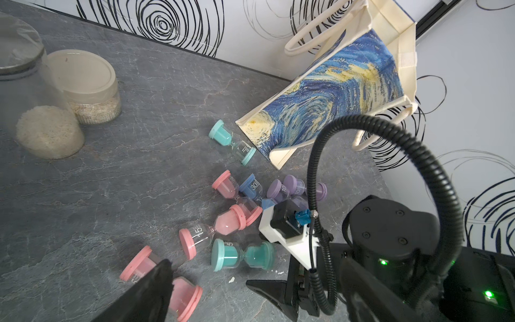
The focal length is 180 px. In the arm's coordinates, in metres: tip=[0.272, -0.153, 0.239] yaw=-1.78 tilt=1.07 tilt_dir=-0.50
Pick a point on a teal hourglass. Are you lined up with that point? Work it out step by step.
Teal hourglass: pixel (238, 255)
Spot straight below the gripper: (183, 272)
Offset right in the image: about 0.077 m
Offset up in the image: about 0.022 m
Image right, in the arm's axes = (cos(yaw), sin(yaw)) = (cos(-1.78), sin(-1.78)) = (-0.208, -0.978)
Image up, in the arm's axes = (-sin(yaw), cos(yaw)) = (0.978, -0.208)
Move = offset right * image right + offset up * image up = 0.077 * (-0.208, -0.978) + 0.022 * (0.978, -0.208) = (0.005, -0.080) m
New position = tip + move = (0.272, -0.153) + (0.005, -0.080) = (0.277, -0.233) m
Distance to move = sqrt(0.005^2 + (-0.080)^2) = 0.080 m
Lined up (within 0.02 m)? 0.080 >= 0.02, so no
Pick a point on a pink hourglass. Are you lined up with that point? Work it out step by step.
Pink hourglass: pixel (178, 295)
Spot straight below the gripper: (183, 272)
Offset right in the image: about -0.007 m
Offset up in the image: about -0.026 m
Image right, in the arm's axes = (cos(yaw), sin(yaw)) = (cos(-1.78), sin(-1.78)) = (-0.208, -0.978)
Image up, in the arm's axes = (-sin(yaw), cos(yaw)) = (0.978, -0.208)
Move = offset right * image right + offset up * image up = -0.007 * (-0.208, -0.978) + (-0.026) * (0.978, -0.208) = (-0.024, 0.012) m
New position = tip + move = (0.272, -0.153) + (-0.024, 0.012) = (0.248, -0.141) m
Distance to move = sqrt((-0.024)^2 + 0.012^2) = 0.027 m
Lined up (within 0.02 m)? 0.027 >= 0.02, so no
